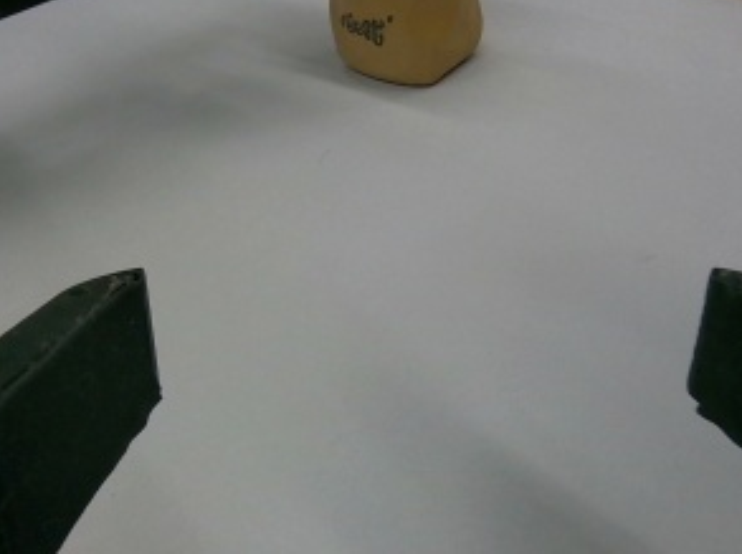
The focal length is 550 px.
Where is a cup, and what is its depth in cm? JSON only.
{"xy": [403, 11], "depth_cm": 27.0}
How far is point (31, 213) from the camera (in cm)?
26.9
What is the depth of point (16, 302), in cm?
22.3
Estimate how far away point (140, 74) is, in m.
0.371
